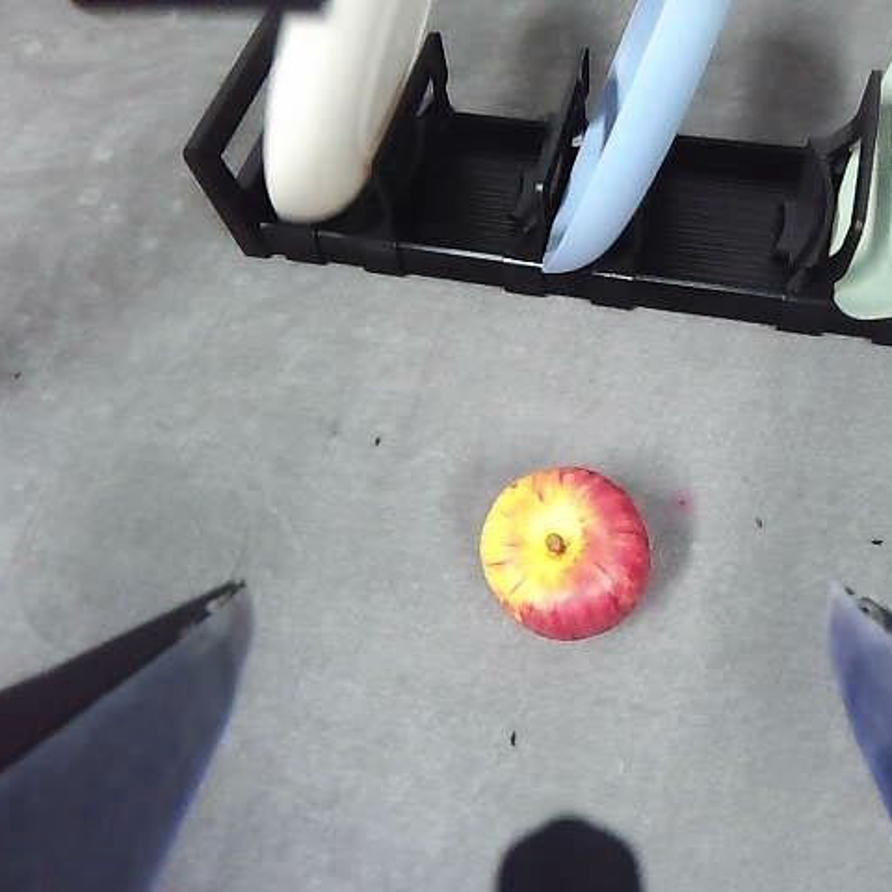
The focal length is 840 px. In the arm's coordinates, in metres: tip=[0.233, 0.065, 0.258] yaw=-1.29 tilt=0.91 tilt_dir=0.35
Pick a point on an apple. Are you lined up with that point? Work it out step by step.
Apple: pixel (565, 552)
Spot straight below the gripper: (599, 811)
Error right in the image ≈ -0.011 m
Error up in the image ≈ 0.088 m
Image right, in the arm's axes = (cos(yaw), sin(yaw)) = (cos(-1.29), sin(-1.29)) = (0.277, -0.961)
Image up, in the arm's axes = (-sin(yaw), cos(yaw)) = (0.961, 0.277)
Move = error right × image right + error up × image up = -0.011 × (0.277, -0.961) + 0.088 × (0.961, 0.277) = (0.082, 0.035) m
New position = tip + move = (0.233, 0.065) + (0.082, 0.035) = (0.315, 0.100) m
Length of the move = √(0.082² + 0.035²) = 0.089 m
Lined up (within 0.02 m)? 0.089 ≥ 0.02, so no
